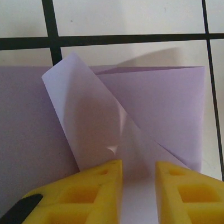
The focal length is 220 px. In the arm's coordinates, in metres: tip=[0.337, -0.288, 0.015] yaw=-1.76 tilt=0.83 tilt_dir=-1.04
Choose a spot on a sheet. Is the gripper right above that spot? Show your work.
Sheet: pixel (152, 101)
Spot straight below the gripper: (132, 169)
Gap right in the image ≈ 0.011 m
Gap up in the image ≈ 0.030 m
Image right, in the arm's axes = (cos(yaw), sin(yaw)) = (cos(-1.76), sin(-1.76)) = (-0.188, -0.982)
Image up, in the arm's axes = (-sin(yaw), cos(yaw)) = (0.982, -0.188)
Move = gap right × image right + gap up × image up = 0.011 × (-0.188, -0.982) + 0.030 × (0.982, -0.188) = (0.027, -0.016) m
Target = tip + move = (0.337, -0.288) + (0.027, -0.016) = (0.364, -0.304) m
Length of the move = √(0.027² + (-0.016)²) = 0.031 m
Lined up (within 0.02 m)? 0.031 ≥ 0.02, so no
